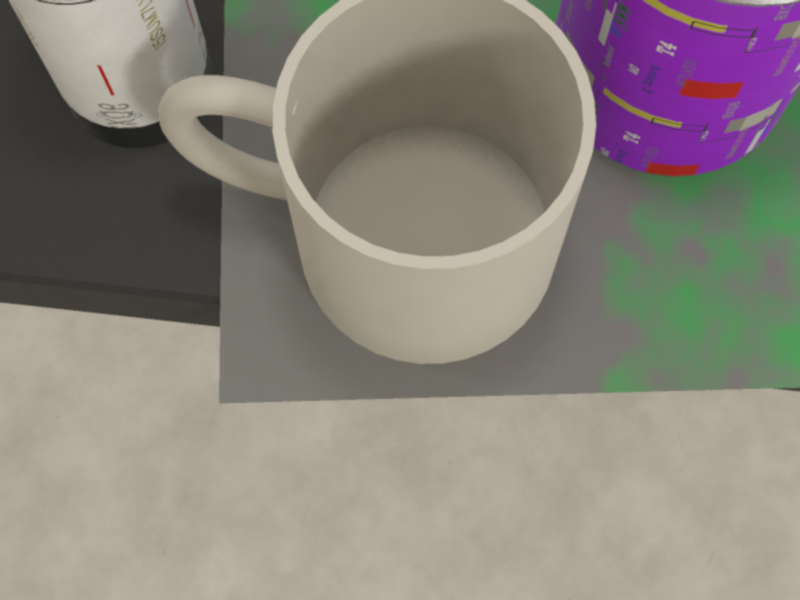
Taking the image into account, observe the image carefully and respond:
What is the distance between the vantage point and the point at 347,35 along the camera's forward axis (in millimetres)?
337

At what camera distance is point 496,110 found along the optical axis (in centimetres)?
38.3

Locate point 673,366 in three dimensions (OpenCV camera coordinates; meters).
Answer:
(0.080, 0.019, 0.387)

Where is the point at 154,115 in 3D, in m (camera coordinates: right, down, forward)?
(-0.073, -0.055, 0.392)

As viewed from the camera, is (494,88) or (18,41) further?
(18,41)

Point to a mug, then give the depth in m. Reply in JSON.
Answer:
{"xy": [414, 164], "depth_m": 0.403}

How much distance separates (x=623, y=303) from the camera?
393 mm

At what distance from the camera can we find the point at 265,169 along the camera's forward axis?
14.92 inches

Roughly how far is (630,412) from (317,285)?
89.8 cm

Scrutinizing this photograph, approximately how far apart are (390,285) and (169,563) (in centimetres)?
92.3

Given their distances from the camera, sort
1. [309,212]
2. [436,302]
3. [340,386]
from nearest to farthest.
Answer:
1. [309,212]
2. [436,302]
3. [340,386]

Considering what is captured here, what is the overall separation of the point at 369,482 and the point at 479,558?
0.397 feet

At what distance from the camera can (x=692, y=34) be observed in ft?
1.054

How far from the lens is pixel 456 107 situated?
39.2 centimetres

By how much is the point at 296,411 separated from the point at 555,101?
910mm

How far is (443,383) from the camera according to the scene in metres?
0.386

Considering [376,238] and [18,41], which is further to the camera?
[18,41]

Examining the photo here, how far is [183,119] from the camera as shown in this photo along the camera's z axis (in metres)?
0.345
